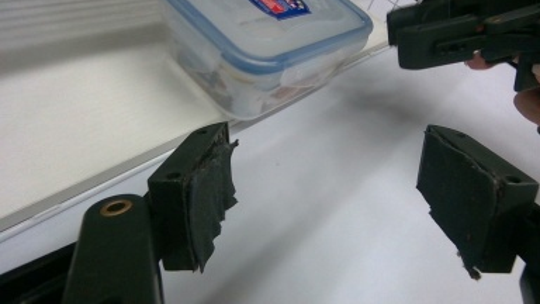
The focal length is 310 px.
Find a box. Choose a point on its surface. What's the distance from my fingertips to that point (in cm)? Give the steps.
Where the fingertips would meet: pixel (324, 155), depth ≈ 11.4 cm
Box: pixel (267, 28), depth ≈ 16.9 cm
Forward = object depth − fingertip depth = 16.9 − 11.4 = 5.5 cm
Right of the fingertips ≈ -2.6 cm
Down from the fingertips ≈ -6.6 cm
Total distance = √(forward² + right² + down²) = √(5.5² + (-2.6)² + (-6.6)²) = 9.0 cm
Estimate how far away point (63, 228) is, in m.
0.133
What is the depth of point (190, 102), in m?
0.183
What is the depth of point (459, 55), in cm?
17.0
